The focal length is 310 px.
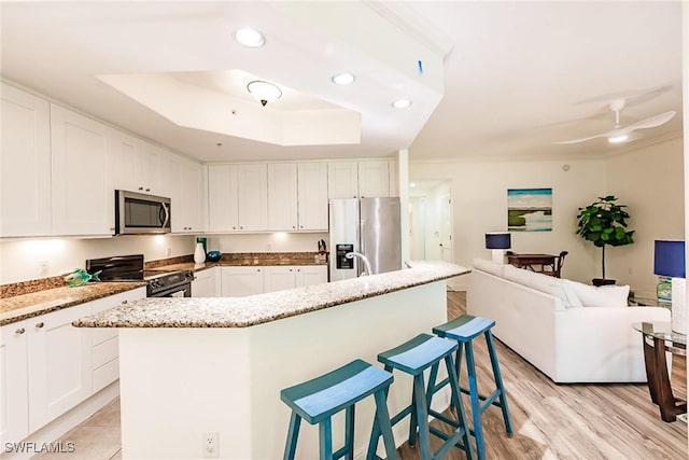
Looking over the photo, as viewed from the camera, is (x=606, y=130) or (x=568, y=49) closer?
(x=568, y=49)

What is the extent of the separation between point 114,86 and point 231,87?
1.04 m

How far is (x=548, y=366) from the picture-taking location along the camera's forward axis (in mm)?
2621

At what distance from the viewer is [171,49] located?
1672mm

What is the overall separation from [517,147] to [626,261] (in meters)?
2.87

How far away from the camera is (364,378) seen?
50.3 inches

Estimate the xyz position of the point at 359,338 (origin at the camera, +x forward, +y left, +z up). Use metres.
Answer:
(1.71, -0.08, -0.60)

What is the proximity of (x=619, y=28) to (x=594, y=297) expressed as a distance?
199cm

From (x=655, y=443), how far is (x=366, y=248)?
9.24ft

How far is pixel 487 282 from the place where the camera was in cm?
368

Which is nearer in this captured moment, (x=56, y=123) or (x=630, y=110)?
(x=56, y=123)

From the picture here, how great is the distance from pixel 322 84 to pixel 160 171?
2502 mm

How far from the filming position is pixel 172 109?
2.81 meters

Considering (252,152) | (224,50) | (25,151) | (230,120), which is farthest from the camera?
(252,152)

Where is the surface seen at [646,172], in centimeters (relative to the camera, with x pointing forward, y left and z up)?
(498, -489, 92)

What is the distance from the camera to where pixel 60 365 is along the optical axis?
1.99m

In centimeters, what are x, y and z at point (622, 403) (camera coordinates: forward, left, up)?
(226, -205, -128)

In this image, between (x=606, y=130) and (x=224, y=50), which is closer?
(x=224, y=50)

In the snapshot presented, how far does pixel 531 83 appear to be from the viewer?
2.70m

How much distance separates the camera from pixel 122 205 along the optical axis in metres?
2.85

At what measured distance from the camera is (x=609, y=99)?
10.2 feet

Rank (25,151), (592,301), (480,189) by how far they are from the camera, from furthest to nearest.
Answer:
(480,189), (592,301), (25,151)

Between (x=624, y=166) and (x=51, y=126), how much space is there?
303 inches
